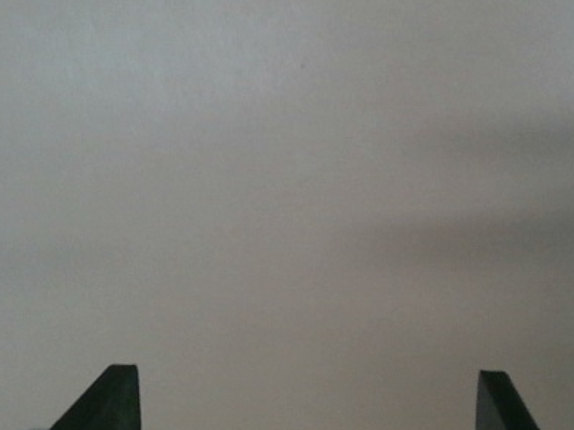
Taking depth into account, what's the distance between the surface at (161, 257) and the surface at (244, 253), in centimeters? Just the number.
Answer: 7.6
So how far away from us is the surface at (283, 169) in this picture, in centimeters? Just the number.
Answer: 50.7
Let me know the depth of the surface at (244, 253). [centimeters] Just the number.
Answer: 52.6
Measure the straight-line distance from the surface at (283, 169) to the surface at (311, 178). [centimeters] Just the number.
Answer: 2.6
I need to know: is the surface at (28, 70) over 20cm from the camera? True or false?
Answer: True.
What's the 3D distance the surface at (28, 70) to the surface at (147, 365), in centimeters? Just the number.
Answer: 28.7
Say the depth of the surface at (59, 206). [centimeters] Just the number.
Answer: 53.8
Quick one: depth of the surface at (147, 365), in centimeters? Just the number.
Answer: 55.9
